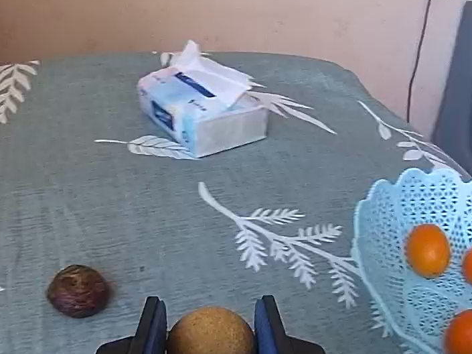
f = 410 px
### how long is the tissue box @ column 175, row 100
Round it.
15 cm.

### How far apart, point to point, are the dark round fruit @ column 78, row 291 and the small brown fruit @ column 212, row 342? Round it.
16 cm.

